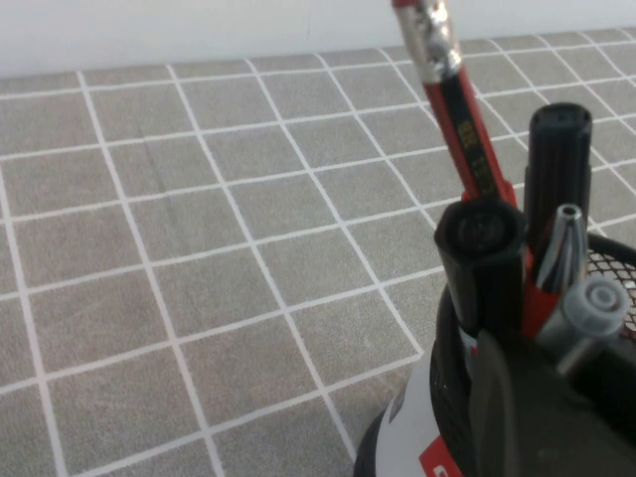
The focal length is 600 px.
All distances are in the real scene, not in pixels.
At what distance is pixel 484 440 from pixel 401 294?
17.5cm

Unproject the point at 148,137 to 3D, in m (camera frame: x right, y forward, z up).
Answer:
(-0.086, 0.318, 0.057)

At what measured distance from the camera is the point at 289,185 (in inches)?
12.40

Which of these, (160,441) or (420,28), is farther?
(160,441)

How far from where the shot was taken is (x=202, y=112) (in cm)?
33.9

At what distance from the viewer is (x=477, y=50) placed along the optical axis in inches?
17.45

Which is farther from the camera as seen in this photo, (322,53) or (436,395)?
(322,53)

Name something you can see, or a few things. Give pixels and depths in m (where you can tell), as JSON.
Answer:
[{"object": "red pen", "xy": [458, 118]}, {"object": "black marker cap", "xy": [483, 261], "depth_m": 0.105}, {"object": "holder", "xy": [412, 442], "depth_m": 0.172}]

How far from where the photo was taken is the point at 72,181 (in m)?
0.289

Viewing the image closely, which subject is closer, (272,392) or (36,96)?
(272,392)

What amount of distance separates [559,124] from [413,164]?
21.9cm

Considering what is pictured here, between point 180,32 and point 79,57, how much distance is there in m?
0.057

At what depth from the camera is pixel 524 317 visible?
0.394 feet

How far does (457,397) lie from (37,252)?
0.194m

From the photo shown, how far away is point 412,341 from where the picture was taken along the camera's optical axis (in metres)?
0.265

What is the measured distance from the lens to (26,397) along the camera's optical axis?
0.218 meters

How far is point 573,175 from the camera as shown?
129 millimetres

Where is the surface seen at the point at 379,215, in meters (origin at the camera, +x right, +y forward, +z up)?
(0.035, 0.312, 0.016)
